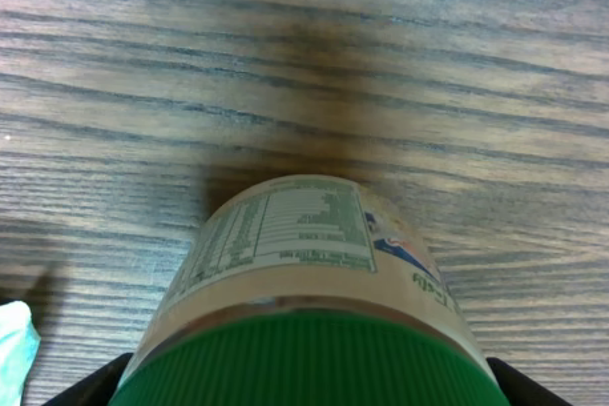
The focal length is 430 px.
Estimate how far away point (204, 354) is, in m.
0.06
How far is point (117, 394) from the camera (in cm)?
6.6
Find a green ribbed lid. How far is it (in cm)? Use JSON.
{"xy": [295, 386], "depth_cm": 5.4}
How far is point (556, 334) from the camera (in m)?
0.14
